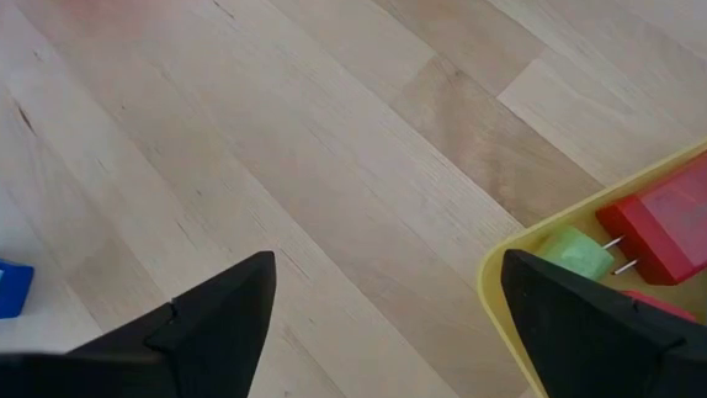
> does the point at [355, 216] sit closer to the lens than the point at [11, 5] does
yep
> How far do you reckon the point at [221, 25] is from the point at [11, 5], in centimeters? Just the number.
19.1
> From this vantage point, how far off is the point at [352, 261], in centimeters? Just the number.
23.9
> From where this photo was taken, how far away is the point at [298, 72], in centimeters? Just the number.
27.1
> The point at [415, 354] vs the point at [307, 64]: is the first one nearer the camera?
yep
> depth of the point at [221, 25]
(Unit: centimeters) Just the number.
29.0
